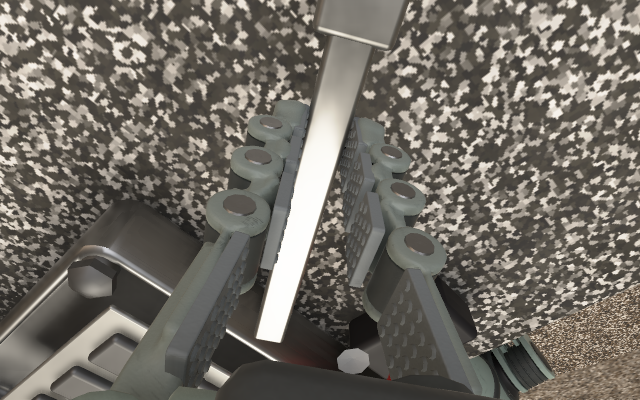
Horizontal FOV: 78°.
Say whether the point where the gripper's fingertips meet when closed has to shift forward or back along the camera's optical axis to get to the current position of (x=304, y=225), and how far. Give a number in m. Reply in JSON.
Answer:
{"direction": "forward", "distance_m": 0.037}

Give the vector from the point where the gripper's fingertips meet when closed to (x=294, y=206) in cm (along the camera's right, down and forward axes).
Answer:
(-1.3, 1.9, 3.1)

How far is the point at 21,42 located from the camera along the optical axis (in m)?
0.218

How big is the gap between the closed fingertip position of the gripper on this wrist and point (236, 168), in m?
0.048

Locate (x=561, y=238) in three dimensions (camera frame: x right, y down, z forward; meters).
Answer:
(0.172, 0.027, 0.284)

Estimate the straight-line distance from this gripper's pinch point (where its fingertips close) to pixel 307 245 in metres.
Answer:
0.058

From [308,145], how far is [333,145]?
0.033 ft

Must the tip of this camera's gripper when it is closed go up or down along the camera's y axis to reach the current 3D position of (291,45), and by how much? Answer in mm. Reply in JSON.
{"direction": "up", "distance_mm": 67}

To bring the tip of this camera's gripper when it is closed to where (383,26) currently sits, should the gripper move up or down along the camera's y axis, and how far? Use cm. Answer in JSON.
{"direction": "up", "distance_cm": 4.3}

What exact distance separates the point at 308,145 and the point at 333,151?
1.1 cm

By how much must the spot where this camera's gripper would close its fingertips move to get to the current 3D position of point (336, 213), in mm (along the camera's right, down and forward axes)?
(10, 26, 128)

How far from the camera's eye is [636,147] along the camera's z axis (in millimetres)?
243

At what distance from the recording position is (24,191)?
0.274 metres

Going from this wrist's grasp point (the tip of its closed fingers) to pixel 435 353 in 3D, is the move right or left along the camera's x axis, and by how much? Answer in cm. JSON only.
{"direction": "right", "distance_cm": 2.0}

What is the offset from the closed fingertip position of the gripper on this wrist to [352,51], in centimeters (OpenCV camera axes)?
(1.0, -3.6, -0.8)

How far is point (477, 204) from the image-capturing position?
26.9 cm

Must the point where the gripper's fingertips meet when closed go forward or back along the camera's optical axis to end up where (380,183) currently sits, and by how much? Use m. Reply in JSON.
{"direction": "back", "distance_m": 0.030}

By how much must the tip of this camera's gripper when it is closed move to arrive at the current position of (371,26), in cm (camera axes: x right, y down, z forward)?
(1.6, -4.3, -1.4)

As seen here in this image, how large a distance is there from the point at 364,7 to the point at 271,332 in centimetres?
17.7

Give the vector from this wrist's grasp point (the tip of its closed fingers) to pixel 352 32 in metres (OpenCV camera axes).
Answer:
(0.010, -0.041, -0.012)
